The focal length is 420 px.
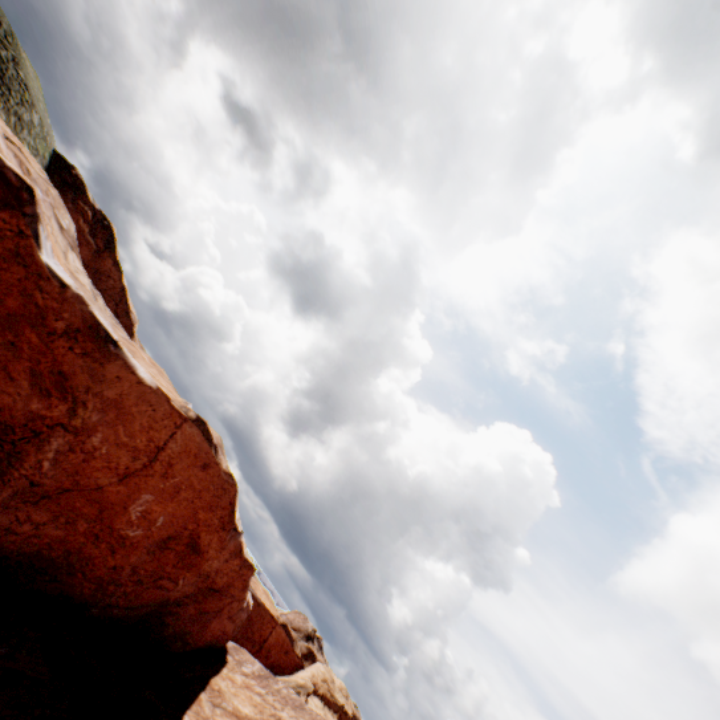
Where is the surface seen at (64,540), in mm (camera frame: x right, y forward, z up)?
(-10883, 15730, -6686)

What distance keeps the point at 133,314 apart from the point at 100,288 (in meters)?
5.46

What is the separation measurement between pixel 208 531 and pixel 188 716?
29.0ft

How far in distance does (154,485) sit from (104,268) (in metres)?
47.4

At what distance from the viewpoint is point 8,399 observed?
41.3 feet

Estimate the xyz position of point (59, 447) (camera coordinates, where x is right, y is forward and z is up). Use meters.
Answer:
(-9.43, 13.55, -2.79)

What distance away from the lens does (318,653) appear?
58611 mm

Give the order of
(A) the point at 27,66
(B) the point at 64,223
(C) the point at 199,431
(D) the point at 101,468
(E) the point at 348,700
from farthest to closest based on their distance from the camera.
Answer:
(A) the point at 27,66
(E) the point at 348,700
(B) the point at 64,223
(C) the point at 199,431
(D) the point at 101,468

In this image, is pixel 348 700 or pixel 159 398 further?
pixel 348 700

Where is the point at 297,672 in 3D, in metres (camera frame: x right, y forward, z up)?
(-5.79, 38.03, -29.01)

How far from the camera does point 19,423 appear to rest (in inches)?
504

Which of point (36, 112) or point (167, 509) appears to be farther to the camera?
point (36, 112)

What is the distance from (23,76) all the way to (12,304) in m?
49.8

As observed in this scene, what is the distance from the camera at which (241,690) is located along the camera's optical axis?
2415 centimetres

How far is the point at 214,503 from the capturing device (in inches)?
738

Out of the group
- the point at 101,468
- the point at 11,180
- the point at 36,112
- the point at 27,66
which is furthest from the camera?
the point at 27,66

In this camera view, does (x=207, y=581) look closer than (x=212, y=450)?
No

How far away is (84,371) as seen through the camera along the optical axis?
12958 millimetres

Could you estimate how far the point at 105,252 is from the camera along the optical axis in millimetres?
54443

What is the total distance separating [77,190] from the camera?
176 ft

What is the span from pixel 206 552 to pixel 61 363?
11857 mm

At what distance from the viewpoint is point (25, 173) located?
65.2 feet

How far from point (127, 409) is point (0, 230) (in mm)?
5941
